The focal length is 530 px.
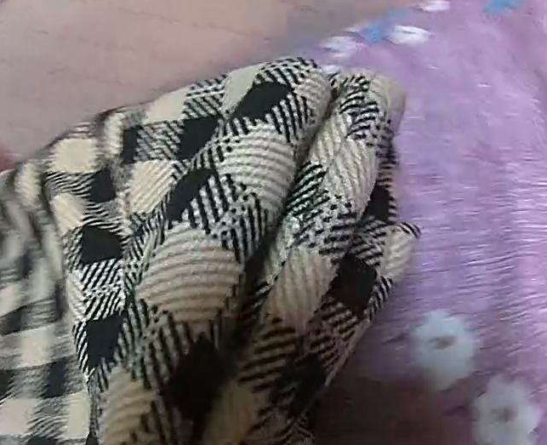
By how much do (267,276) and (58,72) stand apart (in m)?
0.371

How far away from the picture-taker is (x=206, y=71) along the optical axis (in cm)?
37.9

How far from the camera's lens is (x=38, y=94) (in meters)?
0.406

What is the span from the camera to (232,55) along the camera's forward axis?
36.7 centimetres

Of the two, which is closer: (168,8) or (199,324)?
(199,324)

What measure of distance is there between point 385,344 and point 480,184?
0.073 metres

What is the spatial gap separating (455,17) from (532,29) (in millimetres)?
51

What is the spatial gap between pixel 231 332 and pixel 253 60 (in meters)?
0.314

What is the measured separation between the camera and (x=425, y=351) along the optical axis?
16.4 centimetres

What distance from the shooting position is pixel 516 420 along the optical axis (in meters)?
0.135

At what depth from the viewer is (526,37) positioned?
0.226 meters

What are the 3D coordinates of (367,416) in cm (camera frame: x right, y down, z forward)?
(3.2, 6.1, 16.0)

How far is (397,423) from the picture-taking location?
6.04 inches

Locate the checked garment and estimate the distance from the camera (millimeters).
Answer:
(221, 253), 83 millimeters

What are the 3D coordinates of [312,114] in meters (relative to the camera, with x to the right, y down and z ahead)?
(0.008, -0.021, 0.103)

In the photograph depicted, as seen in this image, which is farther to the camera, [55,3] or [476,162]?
[55,3]

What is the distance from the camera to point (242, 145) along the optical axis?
94 millimetres

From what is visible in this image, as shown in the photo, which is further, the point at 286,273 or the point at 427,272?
the point at 427,272
